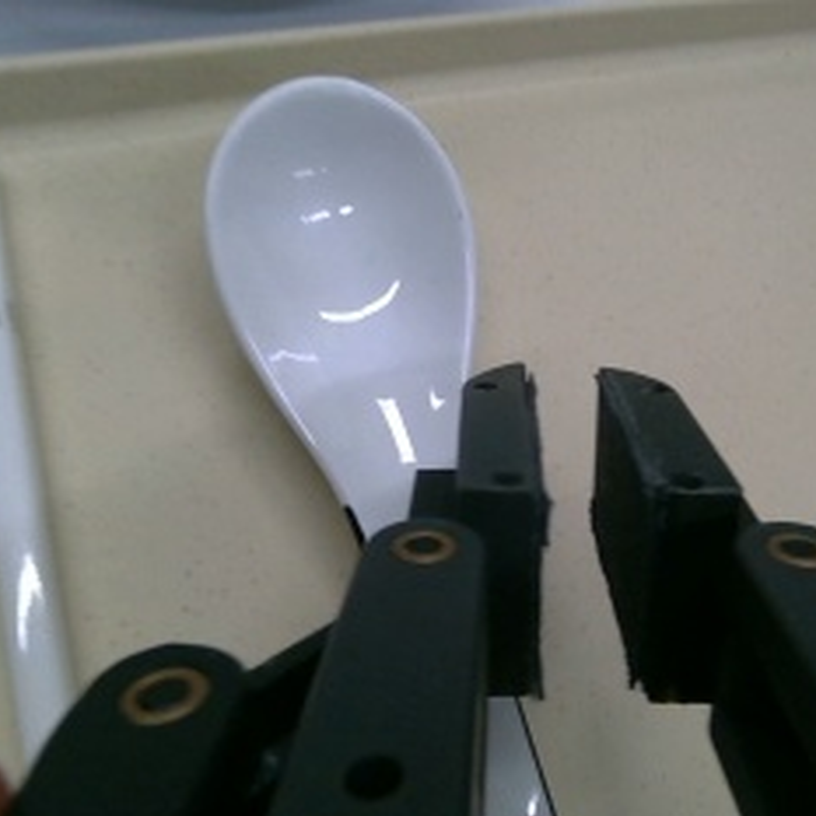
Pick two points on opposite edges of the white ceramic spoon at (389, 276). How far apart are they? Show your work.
Real size ~ 4.3 cm
Edges: (245, 349), (471, 236)
Size in pixels = sqrt((471 - 245)**2 + (349 - 236)**2) = 253 px
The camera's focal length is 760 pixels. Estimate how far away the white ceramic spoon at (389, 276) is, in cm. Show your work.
Depth = focal length * real size / size in pixels = 760 * 4.3 / 253 = 12.9 cm
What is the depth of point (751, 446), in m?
0.146
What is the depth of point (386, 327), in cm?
12.4
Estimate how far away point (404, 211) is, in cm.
12.9
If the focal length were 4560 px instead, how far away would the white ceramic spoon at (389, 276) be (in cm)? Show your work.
Depth = focal length * real size / size in pixels = 4560 * 4.3 / 253 = 77.5 cm
